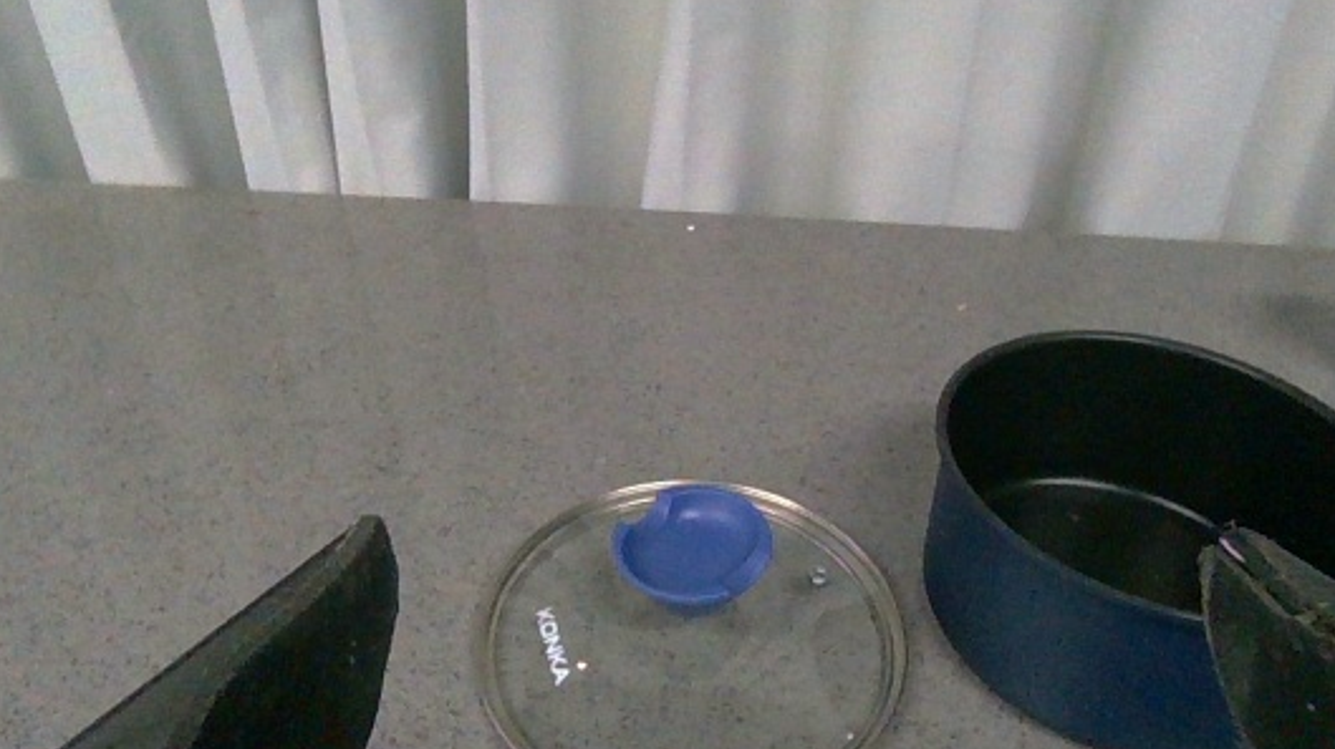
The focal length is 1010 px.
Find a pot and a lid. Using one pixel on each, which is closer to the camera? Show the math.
Pot: pixel (1099, 452), depth ≈ 47.2 cm
Lid: pixel (695, 646), depth ≈ 39.9 cm
Comparison: 39.9 < 47.2
Answer: lid
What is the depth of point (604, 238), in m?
0.72
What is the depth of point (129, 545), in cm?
44.5
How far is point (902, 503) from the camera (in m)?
0.48
